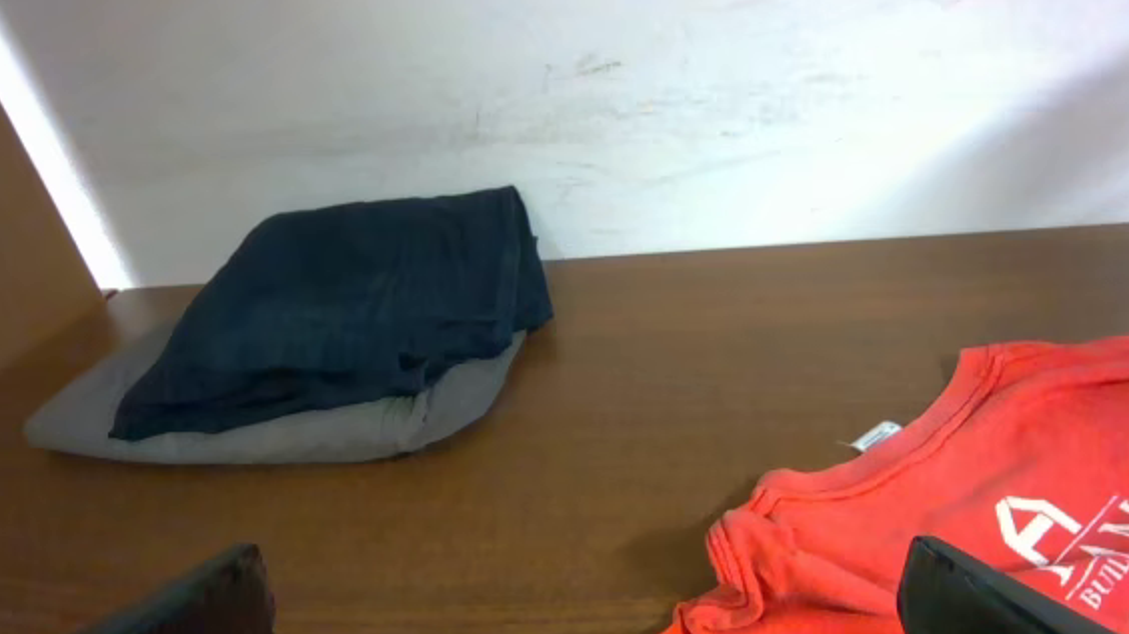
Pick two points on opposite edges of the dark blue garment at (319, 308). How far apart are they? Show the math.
Physical span ≈ 27.1 cm
Endpoints: (171, 338), (539, 266)
Span in the image = √((539 - 171)² + (338 - 266)²) = 375 px
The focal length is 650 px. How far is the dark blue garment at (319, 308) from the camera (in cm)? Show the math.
Depth = focal length × physical span / span in the image = 650 × 27.1 / 375 = 47.0 cm
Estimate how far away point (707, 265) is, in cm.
58.7
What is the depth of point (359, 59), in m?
0.557
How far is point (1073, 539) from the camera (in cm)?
28.8
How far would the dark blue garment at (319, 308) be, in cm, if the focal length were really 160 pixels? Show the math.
Depth = focal length × physical span / span in the image = 160 × 27.1 / 375 = 11.6 cm
